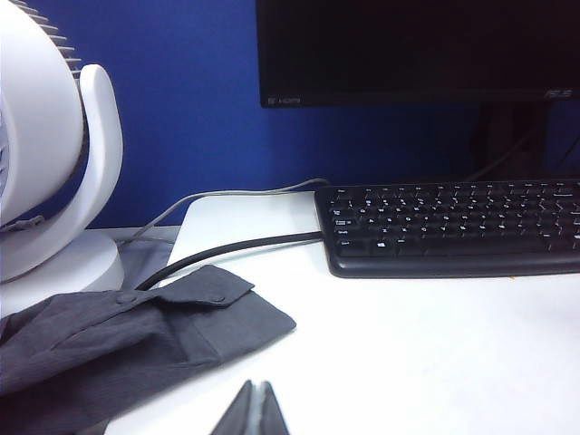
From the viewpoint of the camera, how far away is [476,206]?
1.429ft

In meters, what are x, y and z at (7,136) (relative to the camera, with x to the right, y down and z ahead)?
(-0.200, -0.057, 0.284)

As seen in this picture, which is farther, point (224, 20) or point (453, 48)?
point (224, 20)

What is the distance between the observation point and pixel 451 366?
267 mm

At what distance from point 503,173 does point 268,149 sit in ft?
0.987

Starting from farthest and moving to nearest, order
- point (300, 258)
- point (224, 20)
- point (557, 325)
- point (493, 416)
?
point (224, 20) → point (300, 258) → point (557, 325) → point (493, 416)

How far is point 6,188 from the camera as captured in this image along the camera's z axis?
0.977 feet

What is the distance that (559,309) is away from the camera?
321 millimetres

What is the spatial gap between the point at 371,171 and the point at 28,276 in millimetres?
431

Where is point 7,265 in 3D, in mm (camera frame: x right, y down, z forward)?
(-259, 42, 368)

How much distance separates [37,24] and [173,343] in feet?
0.887

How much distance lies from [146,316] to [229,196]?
32.4cm

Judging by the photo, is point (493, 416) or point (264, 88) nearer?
point (493, 416)

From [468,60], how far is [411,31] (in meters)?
0.066

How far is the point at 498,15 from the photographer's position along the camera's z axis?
0.392 meters

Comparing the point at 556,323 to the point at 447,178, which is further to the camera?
the point at 447,178

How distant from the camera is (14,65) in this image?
0.293 meters

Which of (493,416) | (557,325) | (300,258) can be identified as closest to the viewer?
(493,416)

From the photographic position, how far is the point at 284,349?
0.928ft

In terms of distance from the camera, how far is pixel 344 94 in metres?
0.414

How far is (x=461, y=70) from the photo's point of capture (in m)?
0.412

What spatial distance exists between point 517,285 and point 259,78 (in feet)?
0.987

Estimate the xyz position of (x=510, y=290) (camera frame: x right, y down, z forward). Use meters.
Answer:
(0.178, 0.060, 0.346)
